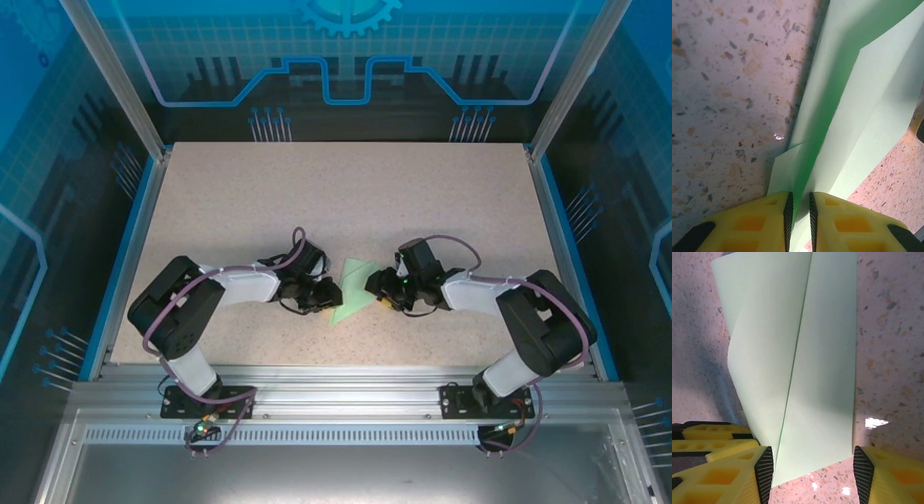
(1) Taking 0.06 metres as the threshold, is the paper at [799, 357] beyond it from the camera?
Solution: yes
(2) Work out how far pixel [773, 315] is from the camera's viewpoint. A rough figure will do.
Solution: around 0.11 metres
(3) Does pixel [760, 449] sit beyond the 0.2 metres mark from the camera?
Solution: no
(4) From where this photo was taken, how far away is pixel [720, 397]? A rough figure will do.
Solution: around 0.21 metres
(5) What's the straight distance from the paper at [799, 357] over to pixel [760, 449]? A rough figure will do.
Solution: around 0.05 metres
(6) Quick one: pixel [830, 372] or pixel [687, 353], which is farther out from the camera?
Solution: pixel [687, 353]
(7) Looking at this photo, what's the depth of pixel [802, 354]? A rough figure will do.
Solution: around 0.10 metres
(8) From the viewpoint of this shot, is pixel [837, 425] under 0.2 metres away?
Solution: yes
